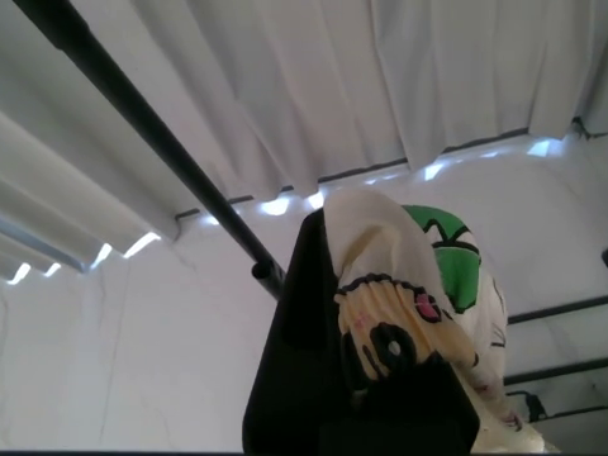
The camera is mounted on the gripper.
Is the surface at (36, 148) more distant from the camera than 1.9 m? Reply YES or NO.
=> NO
Is the surface at (269, 37) more distant from the camera than 1.3 m? Reply YES or NO.
=> NO
Is the surface at (253, 308) more distant from the camera than 2 m? Reply YES or NO.
=> NO
Is the surface at (60, 422) more distant from the camera than 0.6 m? Reply YES or NO.
=> YES
